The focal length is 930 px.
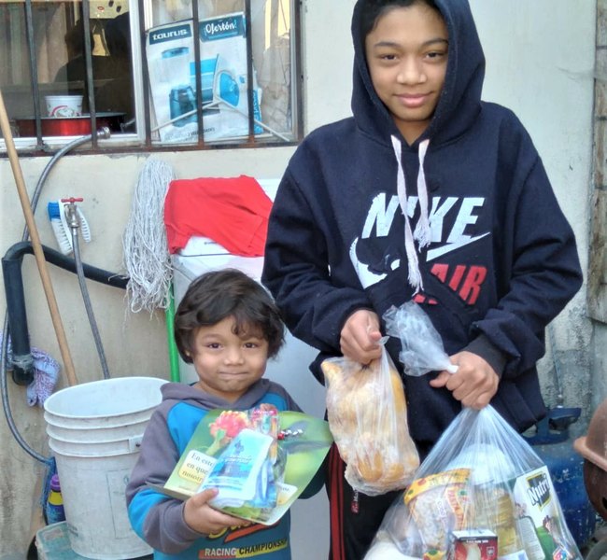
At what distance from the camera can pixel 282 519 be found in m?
2.07

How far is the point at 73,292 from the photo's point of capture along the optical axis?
3.61m

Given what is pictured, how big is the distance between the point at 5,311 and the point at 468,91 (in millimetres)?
2263

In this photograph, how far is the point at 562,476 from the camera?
131 inches

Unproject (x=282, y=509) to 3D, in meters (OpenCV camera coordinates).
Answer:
(-0.04, 0.45, 1.83)

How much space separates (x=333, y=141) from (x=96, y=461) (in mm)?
1459

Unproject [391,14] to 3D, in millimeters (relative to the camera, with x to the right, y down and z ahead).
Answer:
(174, -524, 1829)

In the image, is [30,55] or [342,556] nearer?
[342,556]

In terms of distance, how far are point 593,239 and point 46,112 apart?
7.63ft

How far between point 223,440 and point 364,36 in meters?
0.88

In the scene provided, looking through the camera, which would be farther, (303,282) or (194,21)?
(194,21)

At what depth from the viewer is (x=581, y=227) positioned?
4.00 metres

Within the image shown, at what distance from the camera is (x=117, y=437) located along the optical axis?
114 inches

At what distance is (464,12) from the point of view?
1.81m

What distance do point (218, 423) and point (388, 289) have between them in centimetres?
46

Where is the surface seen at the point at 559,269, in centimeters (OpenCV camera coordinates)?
(51, -2, 185)

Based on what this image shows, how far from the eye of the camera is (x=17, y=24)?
11.7 feet

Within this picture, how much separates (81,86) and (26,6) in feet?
1.17

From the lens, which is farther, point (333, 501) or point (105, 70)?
point (105, 70)

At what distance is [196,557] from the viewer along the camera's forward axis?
2.01 meters

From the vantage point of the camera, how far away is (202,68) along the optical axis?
3.70 m
